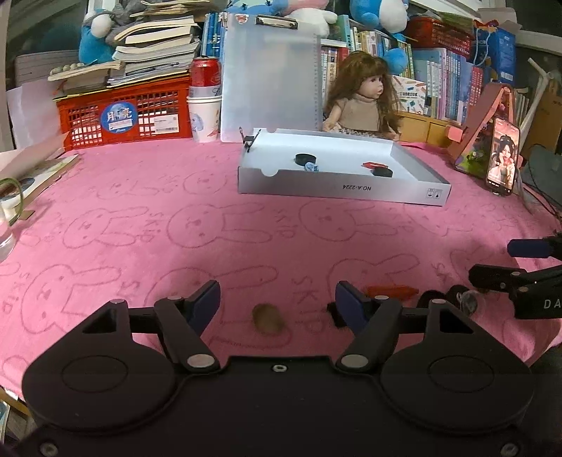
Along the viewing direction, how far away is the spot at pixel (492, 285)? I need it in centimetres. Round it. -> roughly 15 cm
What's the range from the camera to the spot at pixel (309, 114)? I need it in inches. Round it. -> roughly 21 in
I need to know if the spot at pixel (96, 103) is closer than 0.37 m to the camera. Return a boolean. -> false
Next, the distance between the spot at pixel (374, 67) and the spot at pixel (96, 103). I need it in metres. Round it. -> roughly 0.65 m
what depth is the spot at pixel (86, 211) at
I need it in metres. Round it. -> roughly 0.27 m
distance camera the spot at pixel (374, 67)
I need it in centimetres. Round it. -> roughly 46 cm
